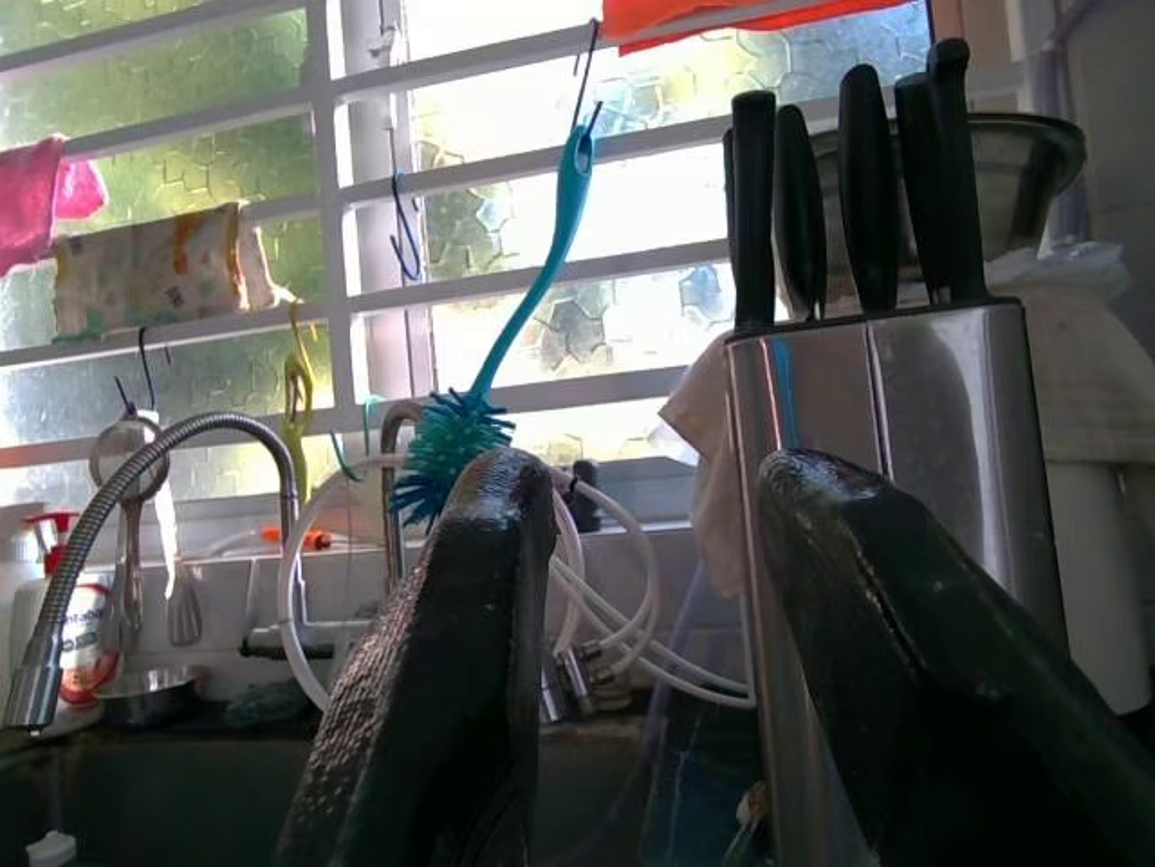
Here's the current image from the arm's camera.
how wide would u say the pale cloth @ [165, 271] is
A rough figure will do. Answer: 4 inches
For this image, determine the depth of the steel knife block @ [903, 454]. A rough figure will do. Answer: 10 inches
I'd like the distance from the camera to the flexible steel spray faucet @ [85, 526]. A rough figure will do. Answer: 18 inches
